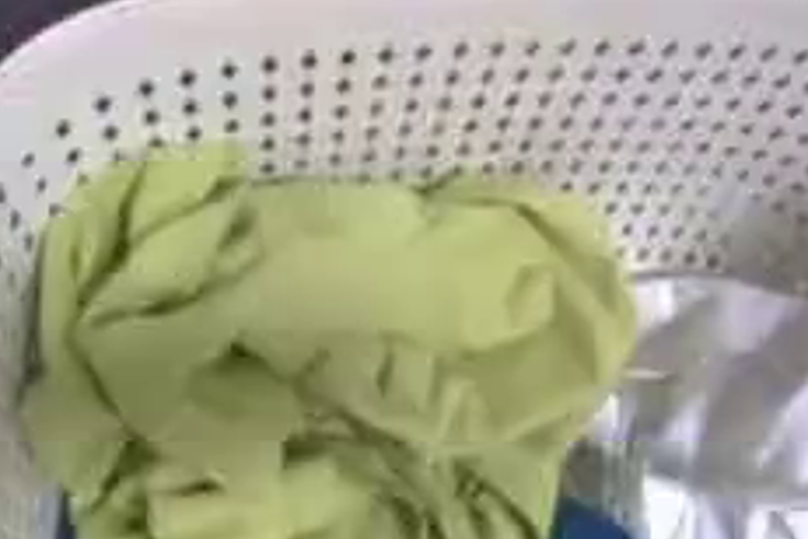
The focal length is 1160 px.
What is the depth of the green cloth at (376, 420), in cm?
41.0
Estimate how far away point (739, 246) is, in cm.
51.2
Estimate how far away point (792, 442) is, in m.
0.442
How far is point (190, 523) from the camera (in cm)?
38.4
